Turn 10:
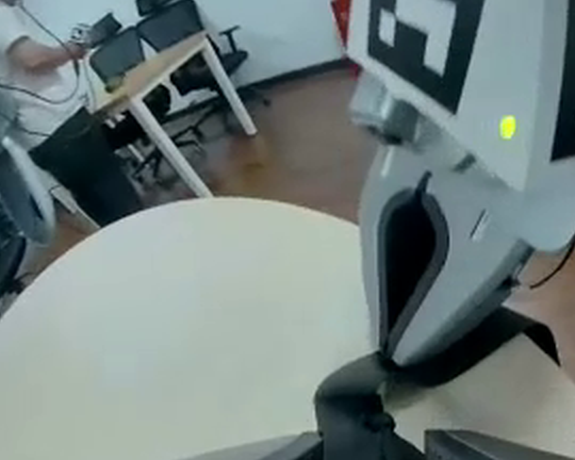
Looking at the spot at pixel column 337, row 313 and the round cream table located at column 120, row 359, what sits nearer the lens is the spot at pixel column 337, row 313.
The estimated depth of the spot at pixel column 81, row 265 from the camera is 451mm.
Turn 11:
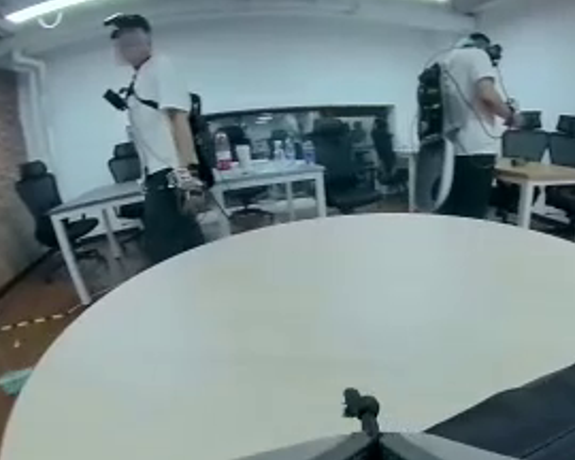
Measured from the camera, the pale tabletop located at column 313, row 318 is 426mm away.
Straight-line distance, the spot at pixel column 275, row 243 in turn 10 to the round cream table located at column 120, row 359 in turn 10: 186mm.
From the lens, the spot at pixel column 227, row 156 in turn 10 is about 2291mm away.
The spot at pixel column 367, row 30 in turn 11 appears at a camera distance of 4034mm.
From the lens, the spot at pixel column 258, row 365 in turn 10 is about 218mm away.
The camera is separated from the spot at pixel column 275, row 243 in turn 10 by 291mm.
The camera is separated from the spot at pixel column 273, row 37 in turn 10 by 2608mm.
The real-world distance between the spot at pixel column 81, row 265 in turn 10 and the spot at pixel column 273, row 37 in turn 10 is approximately 2722mm.
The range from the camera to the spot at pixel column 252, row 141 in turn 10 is 2295mm.
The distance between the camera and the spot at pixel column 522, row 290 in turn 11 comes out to 400mm.
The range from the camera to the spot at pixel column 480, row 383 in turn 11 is 255mm.
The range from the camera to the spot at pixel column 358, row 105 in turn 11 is 4416mm.
